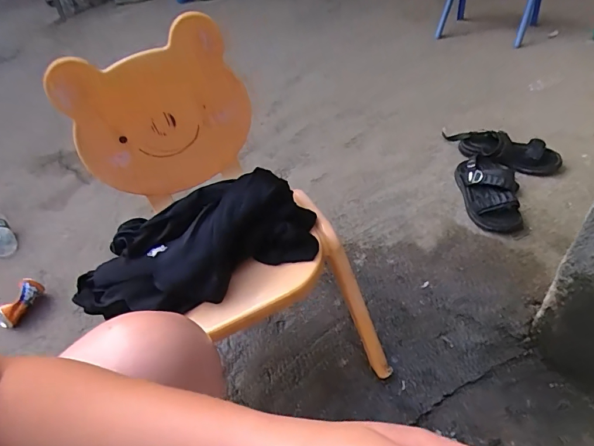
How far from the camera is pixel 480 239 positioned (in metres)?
0.853

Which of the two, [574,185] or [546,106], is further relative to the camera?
[546,106]

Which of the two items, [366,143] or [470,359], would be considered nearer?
[470,359]

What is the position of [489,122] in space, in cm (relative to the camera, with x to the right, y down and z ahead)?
(50.7, -26.4, 106.7)

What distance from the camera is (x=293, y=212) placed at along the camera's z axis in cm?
58.5

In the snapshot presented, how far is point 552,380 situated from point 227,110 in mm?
710

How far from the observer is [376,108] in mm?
1161

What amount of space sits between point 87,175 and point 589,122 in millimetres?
1408

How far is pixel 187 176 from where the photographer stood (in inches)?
26.59

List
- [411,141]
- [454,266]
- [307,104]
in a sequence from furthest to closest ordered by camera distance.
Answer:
[307,104]
[411,141]
[454,266]

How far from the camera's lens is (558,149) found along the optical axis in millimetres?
978

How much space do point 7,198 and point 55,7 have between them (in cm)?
164.8

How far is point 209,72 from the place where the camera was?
59.3 cm

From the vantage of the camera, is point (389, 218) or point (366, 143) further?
point (366, 143)

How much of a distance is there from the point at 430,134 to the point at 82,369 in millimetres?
974

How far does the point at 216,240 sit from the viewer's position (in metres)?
0.536

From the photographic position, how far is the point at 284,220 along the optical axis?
56.8 centimetres

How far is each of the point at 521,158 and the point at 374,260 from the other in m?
0.407

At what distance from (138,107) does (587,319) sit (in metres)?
0.746

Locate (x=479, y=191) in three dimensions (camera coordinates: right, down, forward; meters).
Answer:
(0.405, -0.071, 0.902)

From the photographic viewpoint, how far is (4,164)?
4.171 feet

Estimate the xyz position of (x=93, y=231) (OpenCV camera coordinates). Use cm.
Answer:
(-53.0, 2.2, 105.5)

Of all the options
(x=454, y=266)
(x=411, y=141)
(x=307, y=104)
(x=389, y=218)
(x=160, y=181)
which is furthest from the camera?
(x=307, y=104)
